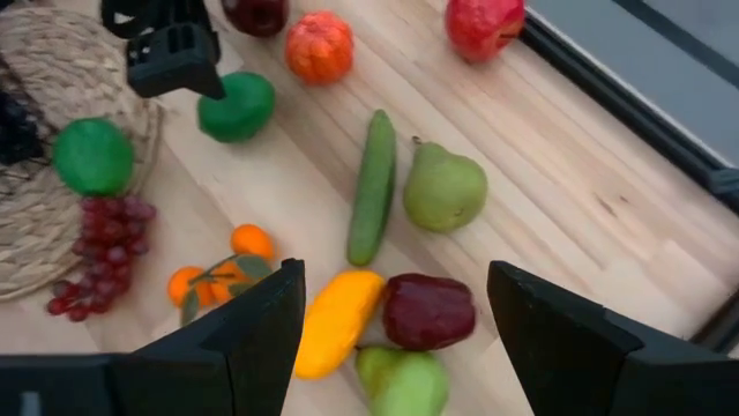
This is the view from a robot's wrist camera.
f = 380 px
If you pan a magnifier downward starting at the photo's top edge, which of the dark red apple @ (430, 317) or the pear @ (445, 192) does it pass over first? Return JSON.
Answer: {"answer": "the pear"}
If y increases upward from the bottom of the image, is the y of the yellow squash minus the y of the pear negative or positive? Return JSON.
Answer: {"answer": "negative"}
